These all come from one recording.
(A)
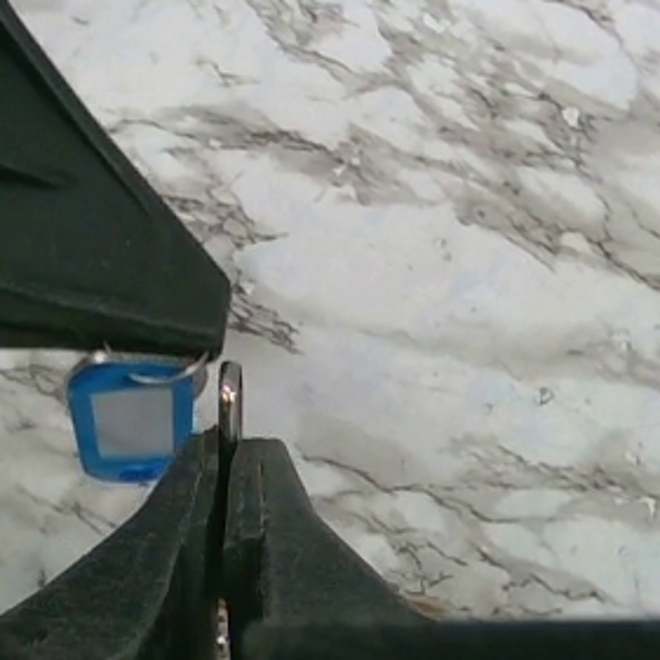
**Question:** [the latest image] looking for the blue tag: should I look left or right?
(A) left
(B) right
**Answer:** (A) left

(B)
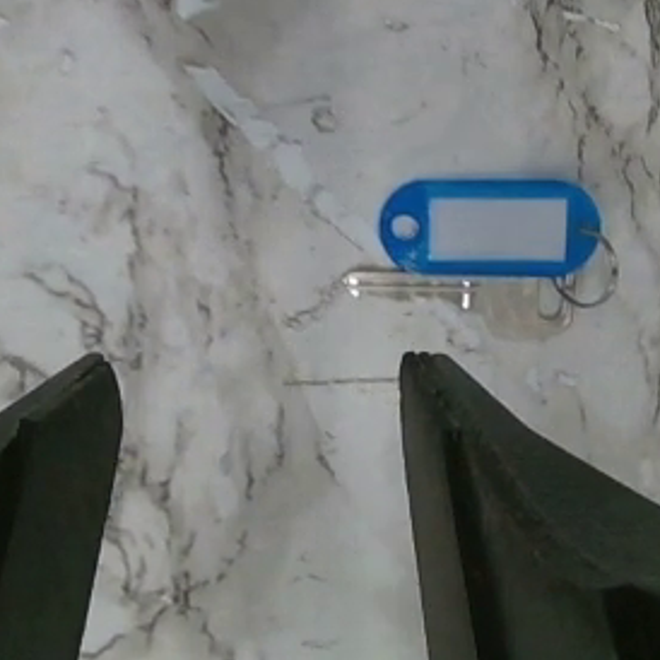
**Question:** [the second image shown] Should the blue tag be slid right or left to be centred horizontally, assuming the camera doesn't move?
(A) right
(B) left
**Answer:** (B) left

